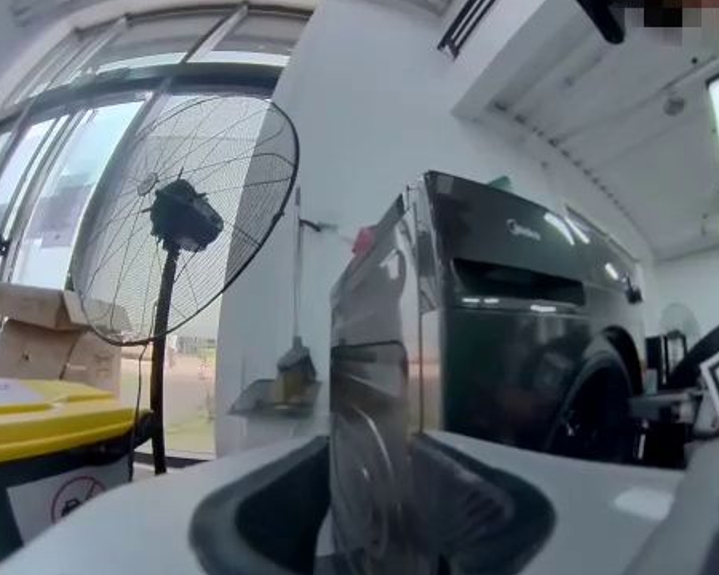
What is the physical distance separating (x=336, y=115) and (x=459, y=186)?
4.359ft

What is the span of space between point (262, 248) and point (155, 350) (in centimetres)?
52.8

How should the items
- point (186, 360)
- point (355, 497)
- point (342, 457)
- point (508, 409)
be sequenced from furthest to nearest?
point (186, 360) → point (342, 457) → point (355, 497) → point (508, 409)

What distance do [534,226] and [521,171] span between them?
6.734 ft

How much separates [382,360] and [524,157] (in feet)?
7.977

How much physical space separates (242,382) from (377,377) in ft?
2.245

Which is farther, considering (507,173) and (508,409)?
(507,173)

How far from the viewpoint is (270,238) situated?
92.9 cm

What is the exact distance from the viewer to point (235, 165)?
1087mm

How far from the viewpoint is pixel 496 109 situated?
5.626ft

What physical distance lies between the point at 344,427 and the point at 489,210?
1.395ft

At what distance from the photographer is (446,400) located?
0.159 meters

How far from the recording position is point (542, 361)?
0.191m

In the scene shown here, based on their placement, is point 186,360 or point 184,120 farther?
point 184,120

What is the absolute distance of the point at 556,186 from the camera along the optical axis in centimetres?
190.1

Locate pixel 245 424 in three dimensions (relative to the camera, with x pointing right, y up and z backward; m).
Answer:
(-0.323, -0.375, -0.569)

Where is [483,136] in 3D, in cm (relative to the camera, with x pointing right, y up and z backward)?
(93.9, 119.0, -161.8)

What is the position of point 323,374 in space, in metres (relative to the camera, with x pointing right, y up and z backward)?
(-0.135, -0.323, -0.851)

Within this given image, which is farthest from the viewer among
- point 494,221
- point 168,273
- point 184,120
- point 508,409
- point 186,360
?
point 184,120

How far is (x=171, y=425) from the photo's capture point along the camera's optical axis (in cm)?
88.7

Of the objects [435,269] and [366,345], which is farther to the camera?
[366,345]

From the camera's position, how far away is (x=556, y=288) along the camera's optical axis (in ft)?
0.732

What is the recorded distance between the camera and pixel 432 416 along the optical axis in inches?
6.56
